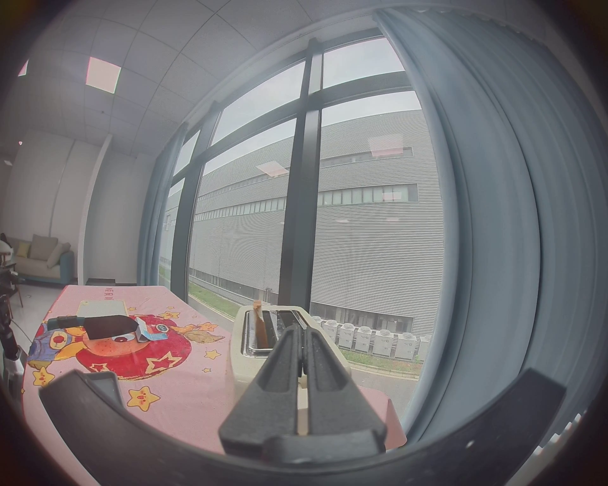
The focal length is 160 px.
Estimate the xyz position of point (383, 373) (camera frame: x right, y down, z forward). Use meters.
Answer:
(0.322, 0.534, 0.514)

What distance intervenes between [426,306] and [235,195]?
123.2cm

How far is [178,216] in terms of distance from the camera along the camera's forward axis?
1.486 m

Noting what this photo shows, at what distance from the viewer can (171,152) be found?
1776 mm

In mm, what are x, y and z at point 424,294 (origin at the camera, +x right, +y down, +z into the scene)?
(419, 182, 477)

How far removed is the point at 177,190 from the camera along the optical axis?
6.004 ft

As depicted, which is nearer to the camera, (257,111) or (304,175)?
(304,175)

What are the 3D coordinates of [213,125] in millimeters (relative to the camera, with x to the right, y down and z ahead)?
(-1138, -1481, 1645)

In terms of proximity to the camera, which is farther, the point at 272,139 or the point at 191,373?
the point at 272,139

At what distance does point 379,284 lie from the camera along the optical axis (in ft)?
1.869

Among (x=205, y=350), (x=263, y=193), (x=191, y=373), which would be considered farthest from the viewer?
(x=263, y=193)

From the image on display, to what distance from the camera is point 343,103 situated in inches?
28.55

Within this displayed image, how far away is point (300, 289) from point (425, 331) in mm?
522

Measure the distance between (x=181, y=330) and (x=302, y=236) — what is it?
1.895 ft

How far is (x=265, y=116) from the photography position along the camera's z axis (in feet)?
3.424

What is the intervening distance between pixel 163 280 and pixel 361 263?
2.488 metres

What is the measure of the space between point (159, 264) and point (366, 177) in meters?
2.535

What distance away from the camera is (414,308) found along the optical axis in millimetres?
490

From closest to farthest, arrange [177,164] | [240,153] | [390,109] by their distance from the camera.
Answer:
1. [390,109]
2. [240,153]
3. [177,164]

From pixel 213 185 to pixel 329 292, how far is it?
51.67 inches

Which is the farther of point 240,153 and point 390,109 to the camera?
point 240,153

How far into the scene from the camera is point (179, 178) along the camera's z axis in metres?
1.837

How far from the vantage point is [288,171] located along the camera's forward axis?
85.1 centimetres
